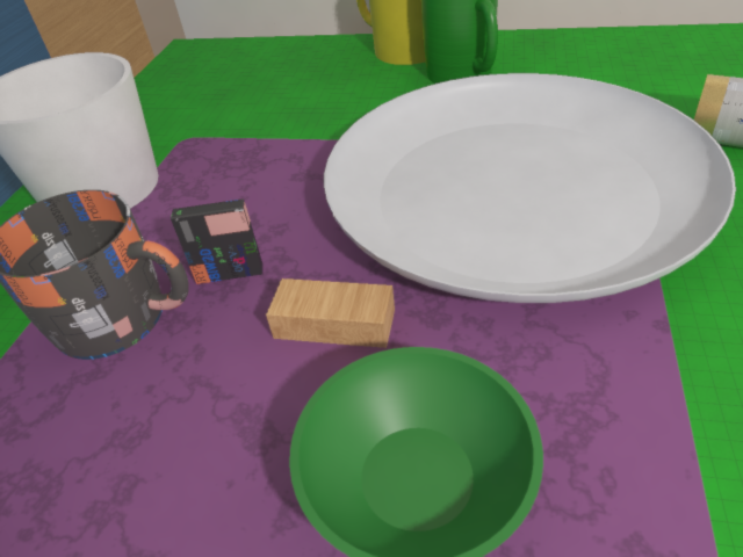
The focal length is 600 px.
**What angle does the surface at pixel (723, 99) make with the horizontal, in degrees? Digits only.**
44

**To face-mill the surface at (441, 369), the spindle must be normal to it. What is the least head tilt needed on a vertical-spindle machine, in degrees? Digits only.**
56

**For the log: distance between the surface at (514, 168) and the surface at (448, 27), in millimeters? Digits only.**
169

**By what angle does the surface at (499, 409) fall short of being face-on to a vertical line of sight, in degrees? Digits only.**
54

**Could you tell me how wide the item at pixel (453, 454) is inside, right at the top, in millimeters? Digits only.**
101

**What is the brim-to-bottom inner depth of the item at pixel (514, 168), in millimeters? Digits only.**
27

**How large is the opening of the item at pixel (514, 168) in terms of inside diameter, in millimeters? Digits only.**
269

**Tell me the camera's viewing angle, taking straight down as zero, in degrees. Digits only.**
47

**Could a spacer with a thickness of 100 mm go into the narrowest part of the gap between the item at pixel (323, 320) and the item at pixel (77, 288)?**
no

